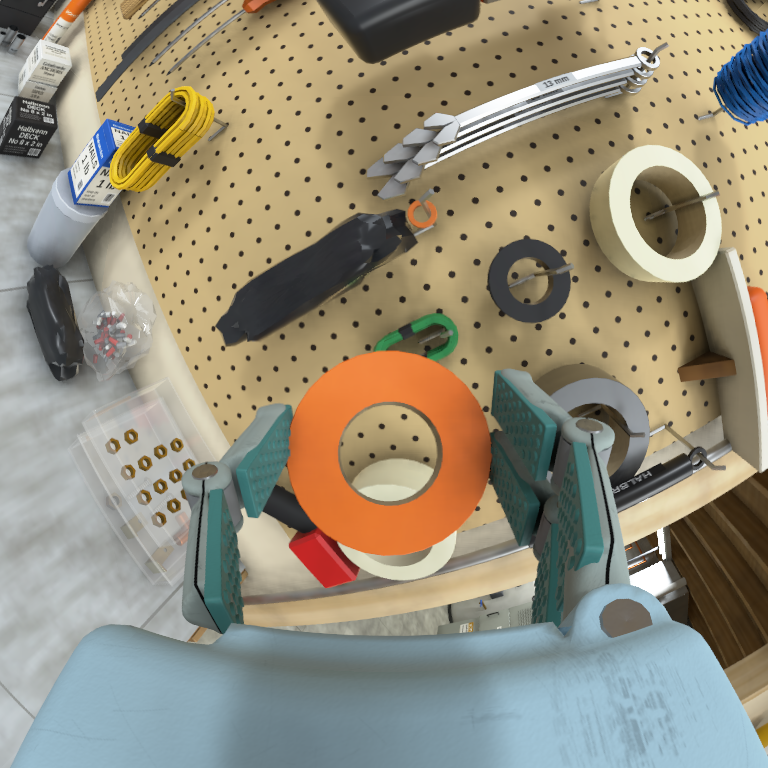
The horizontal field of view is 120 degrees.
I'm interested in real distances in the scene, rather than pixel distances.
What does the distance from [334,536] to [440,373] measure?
2.96 inches

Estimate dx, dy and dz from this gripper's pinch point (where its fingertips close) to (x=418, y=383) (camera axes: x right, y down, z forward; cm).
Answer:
(1.0, -2.1, 1.3)

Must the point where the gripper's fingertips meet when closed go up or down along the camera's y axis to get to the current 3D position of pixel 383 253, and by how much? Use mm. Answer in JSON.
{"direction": "up", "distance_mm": 113}

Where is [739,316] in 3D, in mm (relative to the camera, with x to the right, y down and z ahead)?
(296, -56, 199)

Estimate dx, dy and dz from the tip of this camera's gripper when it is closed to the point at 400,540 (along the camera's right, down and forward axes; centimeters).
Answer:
(0.3, 3.9, 0.2)

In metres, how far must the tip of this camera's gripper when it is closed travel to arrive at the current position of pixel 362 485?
0.201

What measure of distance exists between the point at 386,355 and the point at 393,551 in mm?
76

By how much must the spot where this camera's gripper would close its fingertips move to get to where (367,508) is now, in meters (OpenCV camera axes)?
(-0.009, 0.026, 0.004)

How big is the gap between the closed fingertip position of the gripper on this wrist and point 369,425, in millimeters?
243

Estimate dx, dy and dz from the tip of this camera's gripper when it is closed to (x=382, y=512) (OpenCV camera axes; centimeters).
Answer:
(-0.3, 2.8, 0.4)

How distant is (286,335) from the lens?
36.4cm

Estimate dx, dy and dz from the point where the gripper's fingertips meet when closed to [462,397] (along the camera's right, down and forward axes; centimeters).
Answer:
(2.8, -1.5, 1.2)

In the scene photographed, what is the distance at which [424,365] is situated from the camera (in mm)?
143

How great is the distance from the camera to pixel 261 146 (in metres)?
0.315

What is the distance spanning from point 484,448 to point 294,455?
7.3cm

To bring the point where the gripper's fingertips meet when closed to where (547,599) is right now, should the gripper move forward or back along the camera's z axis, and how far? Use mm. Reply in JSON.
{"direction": "back", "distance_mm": 63}

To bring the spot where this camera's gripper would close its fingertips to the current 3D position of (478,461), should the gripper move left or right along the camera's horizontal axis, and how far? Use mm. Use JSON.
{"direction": "right", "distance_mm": 34}

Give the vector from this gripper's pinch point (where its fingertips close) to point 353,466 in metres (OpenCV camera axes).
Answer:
(-0.036, 0.068, 0.258)

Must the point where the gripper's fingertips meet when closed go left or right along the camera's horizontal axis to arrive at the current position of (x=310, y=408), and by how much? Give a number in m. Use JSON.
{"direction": "left", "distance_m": 0.031}

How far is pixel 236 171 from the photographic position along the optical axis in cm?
32.8
